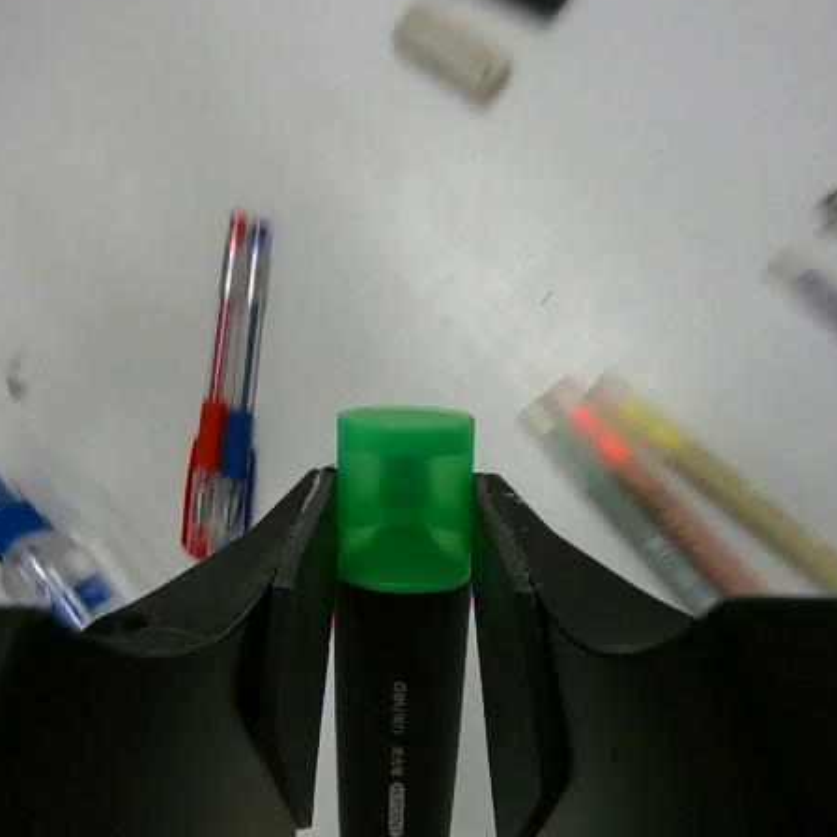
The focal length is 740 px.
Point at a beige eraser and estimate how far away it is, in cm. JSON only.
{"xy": [428, 34], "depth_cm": 32.6}
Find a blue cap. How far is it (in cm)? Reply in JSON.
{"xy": [12, 518], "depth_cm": 29.1}
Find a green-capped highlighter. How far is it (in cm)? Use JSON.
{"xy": [406, 458], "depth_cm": 12.3}
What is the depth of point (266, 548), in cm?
10.1
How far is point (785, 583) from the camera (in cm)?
26.3
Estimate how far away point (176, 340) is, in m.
0.322
